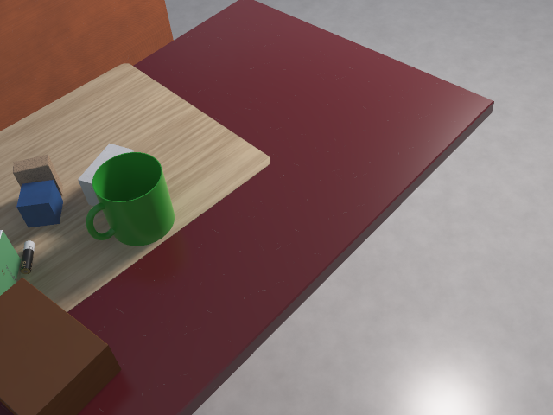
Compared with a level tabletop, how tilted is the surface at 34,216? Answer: 90 degrees
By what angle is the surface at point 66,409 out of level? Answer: 90 degrees
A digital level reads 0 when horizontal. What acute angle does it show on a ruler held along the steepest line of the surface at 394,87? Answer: 0 degrees
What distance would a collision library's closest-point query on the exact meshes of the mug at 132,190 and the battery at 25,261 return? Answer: 4 inches
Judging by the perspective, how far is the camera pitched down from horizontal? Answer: 48 degrees
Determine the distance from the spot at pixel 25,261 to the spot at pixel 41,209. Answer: 3 inches
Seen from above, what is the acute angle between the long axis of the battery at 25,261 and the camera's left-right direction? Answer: 81 degrees
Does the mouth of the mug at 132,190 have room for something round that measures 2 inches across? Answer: yes
